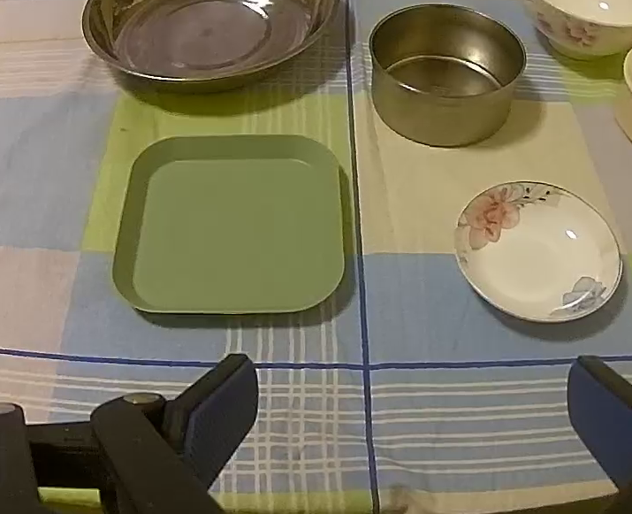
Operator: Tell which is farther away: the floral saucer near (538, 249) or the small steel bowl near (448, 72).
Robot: small steel bowl
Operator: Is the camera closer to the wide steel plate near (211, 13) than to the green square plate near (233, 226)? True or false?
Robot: false
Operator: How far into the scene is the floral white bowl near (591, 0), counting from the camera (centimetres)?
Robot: 51.2
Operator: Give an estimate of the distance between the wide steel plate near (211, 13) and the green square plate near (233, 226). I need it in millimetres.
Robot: 233
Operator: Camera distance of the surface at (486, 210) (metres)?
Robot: 0.405
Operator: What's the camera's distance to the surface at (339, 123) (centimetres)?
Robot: 47.6
